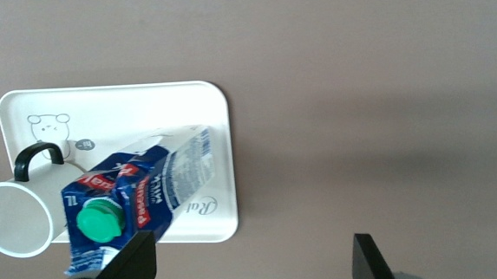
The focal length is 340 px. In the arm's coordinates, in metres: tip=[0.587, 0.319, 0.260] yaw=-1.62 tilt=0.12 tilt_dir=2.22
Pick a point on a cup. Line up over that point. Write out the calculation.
Cup: pixel (35, 227)
Spot straight below the gripper: (288, 126)
Gap right in the image ≈ -0.326 m
Gap up in the image ≈ -0.127 m
Image right, in the arm's axes = (cos(yaw), sin(yaw)) = (cos(-1.62), sin(-1.62)) = (-0.049, -0.999)
Image up, in the arm's axes = (-sin(yaw), cos(yaw)) = (0.999, -0.049)
Move = gap right · image right + gap up · image up = -0.326 · (-0.049, -0.999) + (-0.127) · (0.999, -0.049) = (-0.111, 0.332) m
Goal = tip + move = (0.587, 0.319) + (-0.111, 0.332) = (0.476, 0.651) m
Length of the move = √((-0.111)² + 0.332²) = 0.350 m
Lined up before the move (within 0.02 m)? 0.350 ≥ 0.02, so no
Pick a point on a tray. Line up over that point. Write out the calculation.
Tray: pixel (91, 120)
Spot straight below the gripper: (288, 126)
Gap right in the image ≈ -0.260 m
Gap up in the image ≈ 0.006 m
Image right, in the arm's axes = (cos(yaw), sin(yaw)) = (cos(-1.62), sin(-1.62)) = (-0.049, -0.999)
Image up, in the arm's axes = (-sin(yaw), cos(yaw)) = (0.999, -0.049)
Move = gap right · image right + gap up · image up = -0.260 · (-0.049, -0.999) + 0.006 · (0.999, -0.049) = (0.019, 0.259) m
Goal = tip + move = (0.587, 0.319) + (0.019, 0.259) = (0.606, 0.578) m
Length of the move = √(0.019² + 0.259²) = 0.260 m
Lined up before the move (within 0.02 m)? 0.260 ≥ 0.02, so no
